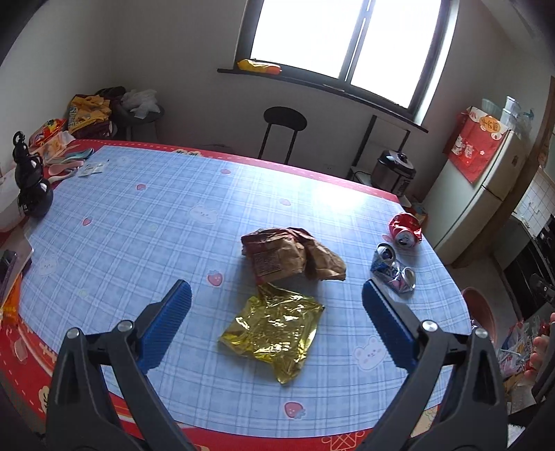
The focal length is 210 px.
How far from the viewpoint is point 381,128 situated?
131.0cm

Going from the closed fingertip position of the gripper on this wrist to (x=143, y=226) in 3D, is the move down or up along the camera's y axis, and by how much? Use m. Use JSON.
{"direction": "up", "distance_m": 0.027}

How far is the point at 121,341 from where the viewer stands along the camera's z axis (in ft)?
0.173

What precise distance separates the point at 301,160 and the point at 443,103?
4.266 feet

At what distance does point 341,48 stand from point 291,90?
50.6 cm

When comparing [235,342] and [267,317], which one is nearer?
[235,342]

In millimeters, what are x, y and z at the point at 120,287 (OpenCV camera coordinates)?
(-252, 103, 263)

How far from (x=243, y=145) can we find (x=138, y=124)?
0.704 metres

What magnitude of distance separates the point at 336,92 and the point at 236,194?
42.58 inches

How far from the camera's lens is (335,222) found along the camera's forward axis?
0.490 m

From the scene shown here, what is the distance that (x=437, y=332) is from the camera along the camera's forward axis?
0.057 m

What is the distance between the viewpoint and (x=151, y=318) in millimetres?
70

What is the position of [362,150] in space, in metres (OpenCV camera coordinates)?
(0.620, -0.535, 1.422)

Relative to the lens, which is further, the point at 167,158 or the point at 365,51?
the point at 365,51

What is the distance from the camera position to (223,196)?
1.548ft

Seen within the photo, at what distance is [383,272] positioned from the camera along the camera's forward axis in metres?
0.395

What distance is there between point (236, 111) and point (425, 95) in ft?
4.841

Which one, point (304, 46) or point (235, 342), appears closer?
point (235, 342)

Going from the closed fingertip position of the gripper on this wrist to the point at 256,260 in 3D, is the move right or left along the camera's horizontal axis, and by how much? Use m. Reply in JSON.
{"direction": "left", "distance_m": 0.032}

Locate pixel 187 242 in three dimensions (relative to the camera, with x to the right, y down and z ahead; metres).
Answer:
(-0.163, 0.036, 0.360)

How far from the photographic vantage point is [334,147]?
142.3cm

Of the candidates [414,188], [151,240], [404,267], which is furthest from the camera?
[414,188]

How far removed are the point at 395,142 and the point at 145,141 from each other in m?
1.793

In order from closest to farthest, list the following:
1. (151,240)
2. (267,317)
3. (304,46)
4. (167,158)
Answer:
(267,317) < (151,240) < (167,158) < (304,46)

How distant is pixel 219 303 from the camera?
0.970 ft

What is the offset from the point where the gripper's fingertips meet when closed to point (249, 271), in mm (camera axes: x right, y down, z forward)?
(-46, 46, 219)

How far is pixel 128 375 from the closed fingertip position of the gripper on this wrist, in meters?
0.102
